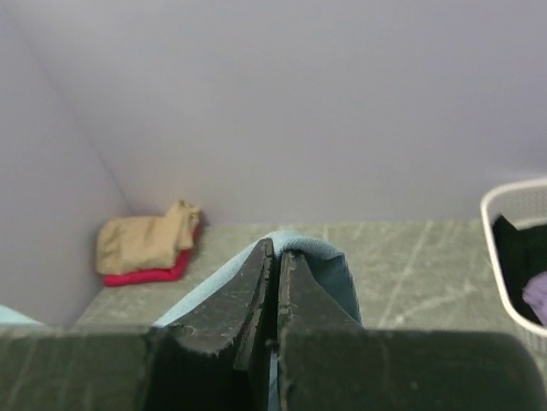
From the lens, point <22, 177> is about 987 mm away.
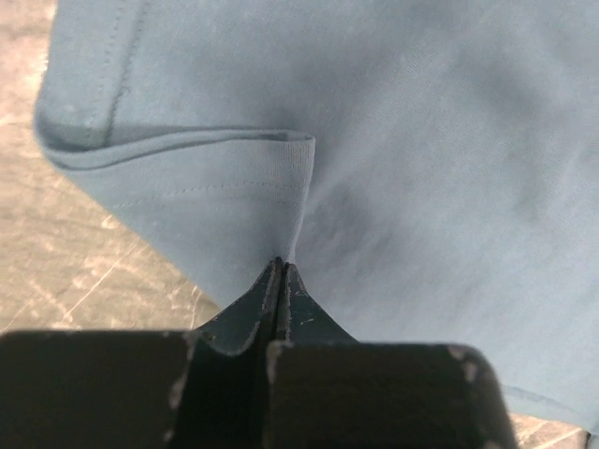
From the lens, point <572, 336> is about 229 mm away.
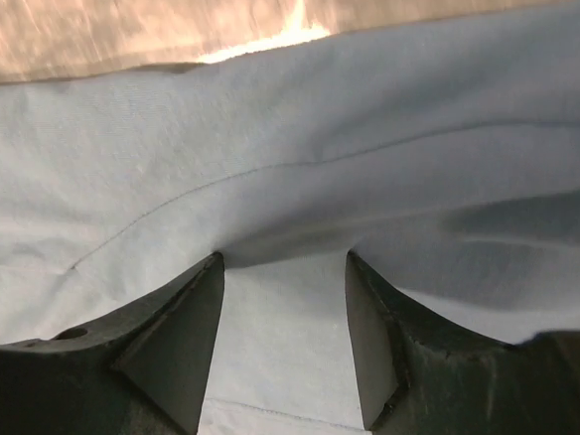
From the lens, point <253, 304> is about 176 mm away.
